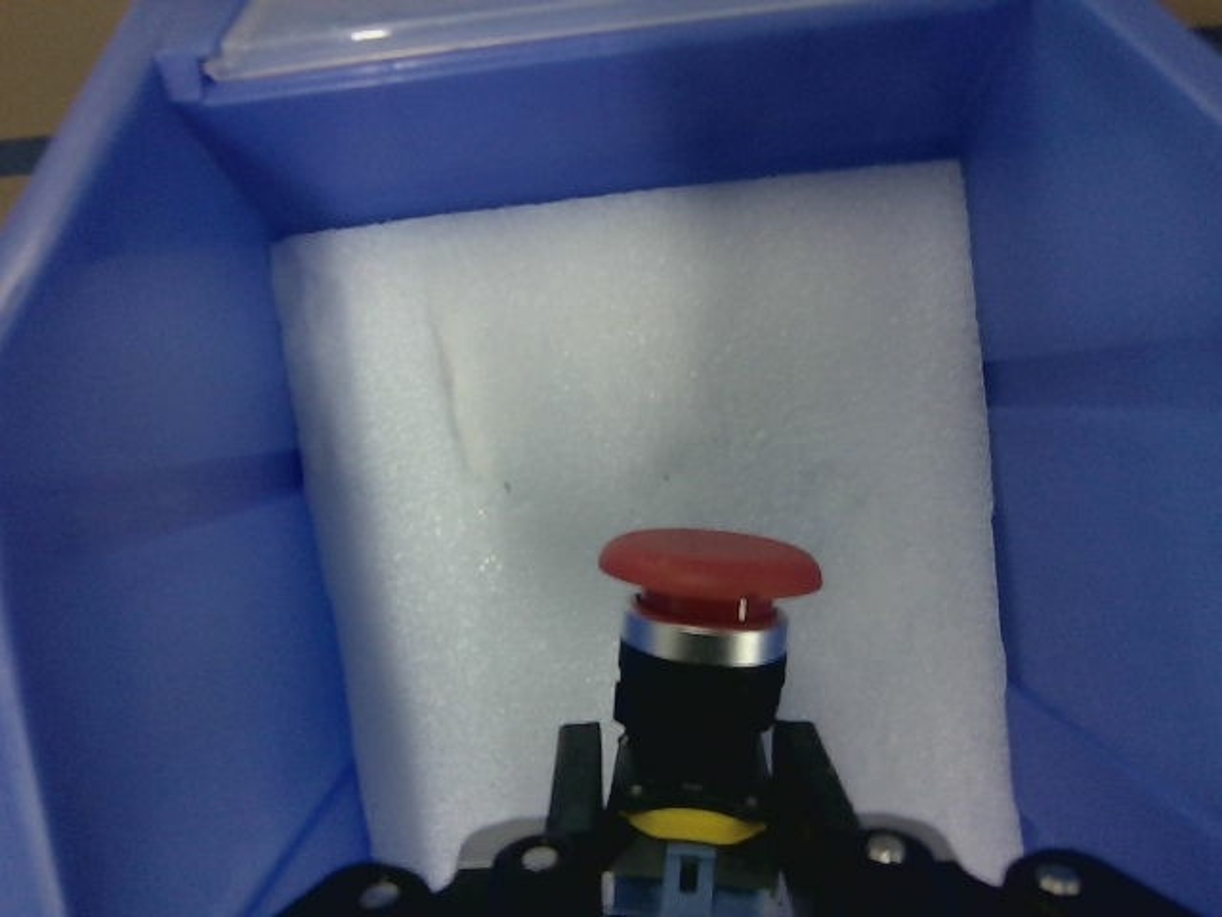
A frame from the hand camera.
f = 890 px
1. Is the left half of the image free of the part of the blue bin at pixel (x=180, y=778)?
[A] no [B] yes
[A]
2. If the photo is revealed on screen with a downward wipe, which of the white foam or the red button at pixel (x=707, y=577) shows up first?
[A] the white foam [B] the red button
[A]
